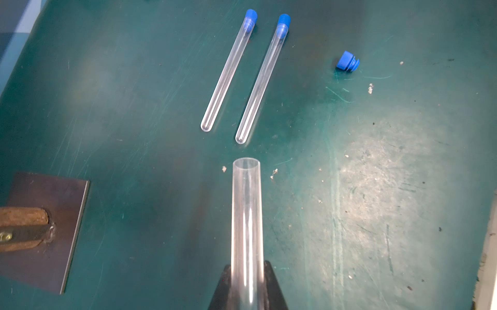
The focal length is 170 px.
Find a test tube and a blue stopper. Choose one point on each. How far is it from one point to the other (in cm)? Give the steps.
Test tube: pixel (283, 22), depth ≈ 21.4 cm
Blue stopper: pixel (347, 63), depth ≈ 19.5 cm
Gap across the image ≈ 8.9 cm
Depth gap = 21.4 - 19.5 = 1.9 cm
Total distance = √(gap across the image² + depth gap²) = √(8.9² + 1.9²) = 9.1 cm
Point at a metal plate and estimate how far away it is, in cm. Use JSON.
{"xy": [56, 198], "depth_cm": 24.3}
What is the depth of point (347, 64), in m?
0.195
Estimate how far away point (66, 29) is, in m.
0.296
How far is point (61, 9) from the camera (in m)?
0.305
